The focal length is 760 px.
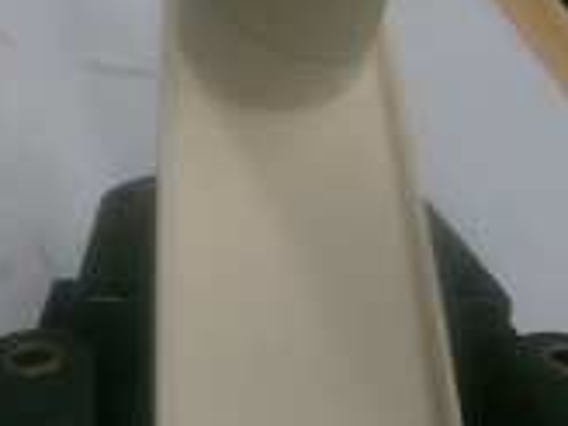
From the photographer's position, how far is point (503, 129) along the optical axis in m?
0.357

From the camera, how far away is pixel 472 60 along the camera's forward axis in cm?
38.0

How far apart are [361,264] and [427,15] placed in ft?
1.066

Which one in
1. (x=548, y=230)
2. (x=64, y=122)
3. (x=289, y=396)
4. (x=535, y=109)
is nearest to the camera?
(x=289, y=396)

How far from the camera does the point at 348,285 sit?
81 mm

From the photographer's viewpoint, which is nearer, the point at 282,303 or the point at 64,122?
the point at 282,303

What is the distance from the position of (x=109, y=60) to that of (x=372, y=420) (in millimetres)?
227

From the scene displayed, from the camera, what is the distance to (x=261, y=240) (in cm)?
8.3

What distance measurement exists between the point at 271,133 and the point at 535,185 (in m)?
0.275

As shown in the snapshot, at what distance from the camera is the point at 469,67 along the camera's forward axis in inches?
14.77

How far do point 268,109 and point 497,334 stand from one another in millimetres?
37

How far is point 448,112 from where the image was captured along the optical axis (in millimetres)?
346

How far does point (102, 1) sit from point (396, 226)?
237 mm

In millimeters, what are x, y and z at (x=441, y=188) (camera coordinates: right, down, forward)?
(63, -10, 315)

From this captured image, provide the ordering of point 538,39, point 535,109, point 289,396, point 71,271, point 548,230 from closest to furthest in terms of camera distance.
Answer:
point 289,396 < point 71,271 < point 548,230 < point 535,109 < point 538,39

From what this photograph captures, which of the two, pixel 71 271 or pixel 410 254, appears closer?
pixel 410 254

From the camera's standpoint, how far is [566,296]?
311 millimetres

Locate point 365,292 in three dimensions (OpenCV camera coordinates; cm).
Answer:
(0.8, 0.8, 8.1)

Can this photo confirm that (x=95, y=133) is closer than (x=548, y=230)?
Yes

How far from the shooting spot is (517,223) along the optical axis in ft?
1.061

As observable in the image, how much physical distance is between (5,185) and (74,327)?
0.161 meters

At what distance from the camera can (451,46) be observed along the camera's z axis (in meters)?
0.378

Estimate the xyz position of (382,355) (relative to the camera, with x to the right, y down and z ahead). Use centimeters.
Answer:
(1.0, 1.4, 7.7)
